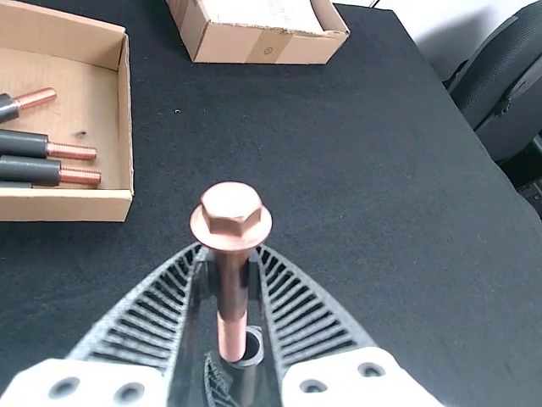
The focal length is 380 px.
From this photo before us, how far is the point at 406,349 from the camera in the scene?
12.27 inches

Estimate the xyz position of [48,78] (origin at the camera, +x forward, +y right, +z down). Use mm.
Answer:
(291, -170, -94)

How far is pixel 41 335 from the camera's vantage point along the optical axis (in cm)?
21.8

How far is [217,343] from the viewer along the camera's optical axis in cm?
25.3

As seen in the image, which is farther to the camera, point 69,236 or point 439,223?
point 439,223

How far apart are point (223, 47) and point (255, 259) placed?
0.975 feet

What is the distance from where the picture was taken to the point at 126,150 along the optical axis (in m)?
0.266

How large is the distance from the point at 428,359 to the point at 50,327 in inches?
10.96

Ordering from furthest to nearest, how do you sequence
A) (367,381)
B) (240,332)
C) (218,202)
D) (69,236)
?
1. (69,236)
2. (240,332)
3. (218,202)
4. (367,381)

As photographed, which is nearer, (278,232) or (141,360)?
(141,360)

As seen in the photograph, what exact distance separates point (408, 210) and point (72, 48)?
0.333 m

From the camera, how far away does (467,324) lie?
0.351 meters

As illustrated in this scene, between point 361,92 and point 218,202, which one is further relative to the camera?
point 361,92

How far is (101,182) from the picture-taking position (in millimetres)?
271

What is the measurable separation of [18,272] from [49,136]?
0.099 meters

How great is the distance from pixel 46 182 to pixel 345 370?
0.244 metres

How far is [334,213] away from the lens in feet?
1.140

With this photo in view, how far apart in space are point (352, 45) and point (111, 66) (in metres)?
0.306

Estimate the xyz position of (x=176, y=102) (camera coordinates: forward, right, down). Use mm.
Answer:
(334, -84, -87)

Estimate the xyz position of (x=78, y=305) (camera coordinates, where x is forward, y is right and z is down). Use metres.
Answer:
(0.233, -0.117, 0.062)

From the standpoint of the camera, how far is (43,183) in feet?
0.830

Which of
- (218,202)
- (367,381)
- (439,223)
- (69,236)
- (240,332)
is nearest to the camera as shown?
(367,381)

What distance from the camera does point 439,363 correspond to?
1.044ft
